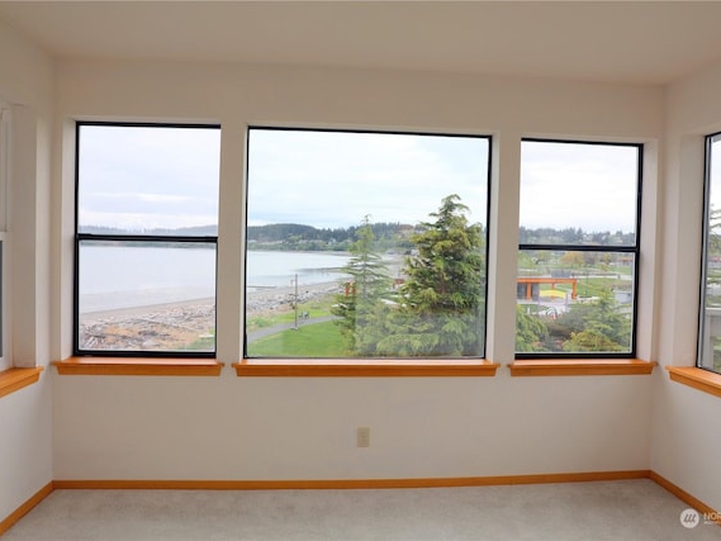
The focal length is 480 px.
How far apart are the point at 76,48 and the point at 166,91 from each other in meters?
0.49

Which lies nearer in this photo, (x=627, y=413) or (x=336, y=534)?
(x=336, y=534)

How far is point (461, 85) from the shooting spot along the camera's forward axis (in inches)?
114

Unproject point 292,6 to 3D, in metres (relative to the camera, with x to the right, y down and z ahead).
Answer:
(-0.31, -1.18, 2.15)

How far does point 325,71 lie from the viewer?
9.36 feet

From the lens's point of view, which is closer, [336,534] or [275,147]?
[336,534]

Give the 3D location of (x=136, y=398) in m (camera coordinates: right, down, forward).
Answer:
(-1.33, 0.76, 2.86)

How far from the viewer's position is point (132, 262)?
298 cm

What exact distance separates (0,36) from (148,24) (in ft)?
2.29

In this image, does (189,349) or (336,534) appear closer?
(336,534)

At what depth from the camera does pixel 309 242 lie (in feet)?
10.0

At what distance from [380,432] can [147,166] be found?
85.6 inches

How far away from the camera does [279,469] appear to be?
2.91 metres

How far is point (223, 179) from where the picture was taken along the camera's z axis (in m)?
2.85

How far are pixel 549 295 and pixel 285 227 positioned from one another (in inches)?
69.7

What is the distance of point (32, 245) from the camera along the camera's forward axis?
265 centimetres

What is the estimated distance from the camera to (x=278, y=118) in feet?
9.37

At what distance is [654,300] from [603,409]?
2.54ft

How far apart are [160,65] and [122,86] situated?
0.82ft

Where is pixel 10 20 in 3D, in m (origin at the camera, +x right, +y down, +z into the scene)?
(-1.68, -1.20, 2.34)

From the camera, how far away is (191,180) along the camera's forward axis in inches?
118
